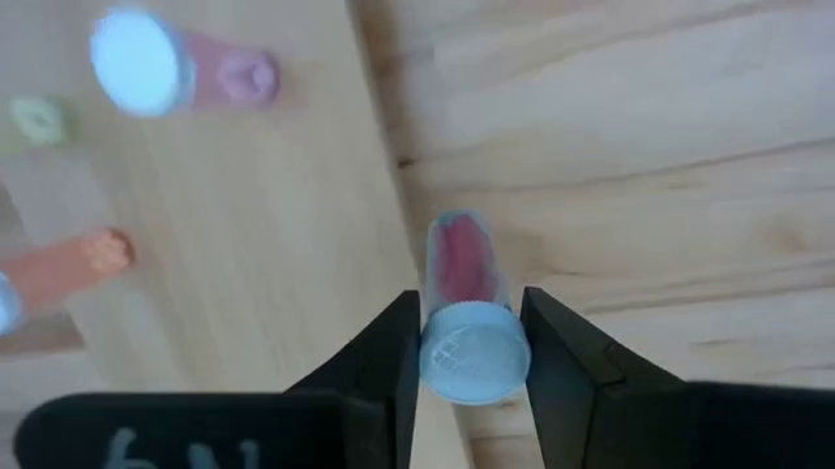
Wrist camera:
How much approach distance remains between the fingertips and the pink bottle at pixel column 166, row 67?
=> Around 26 millimetres to go.
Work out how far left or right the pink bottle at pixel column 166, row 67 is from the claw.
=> Probably 80 millimetres left.
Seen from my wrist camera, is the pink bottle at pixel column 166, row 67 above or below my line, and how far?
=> A correction of 58 millimetres up.
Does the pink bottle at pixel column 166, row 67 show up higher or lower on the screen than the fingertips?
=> The pink bottle at pixel column 166, row 67 is higher in the photo.
